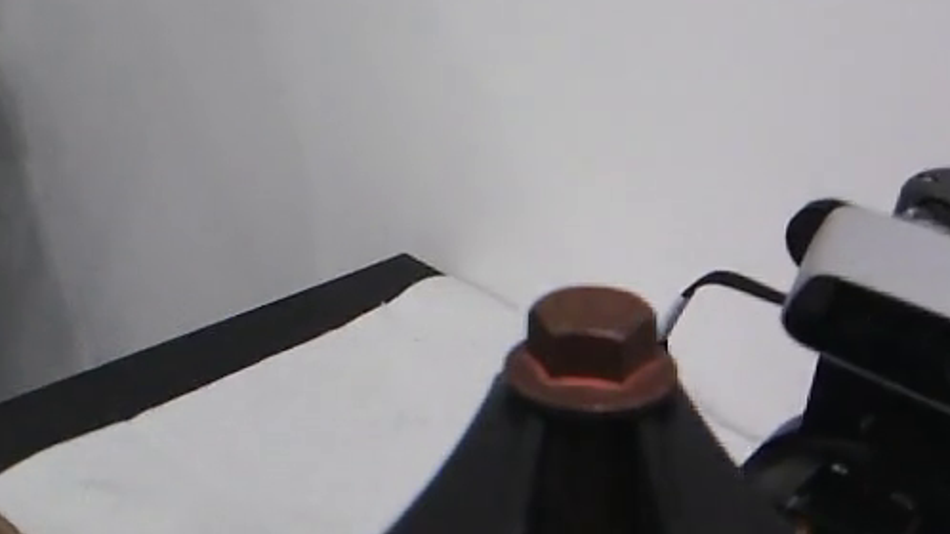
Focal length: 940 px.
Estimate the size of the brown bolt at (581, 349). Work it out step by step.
Physical size ≈ 1.8 cm
Opposite edges: (516, 349), (664, 349)
Apparent size = 664 − 516 = 148 px
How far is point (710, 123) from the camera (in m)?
0.77
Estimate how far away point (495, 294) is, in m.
0.94
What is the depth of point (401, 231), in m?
0.98
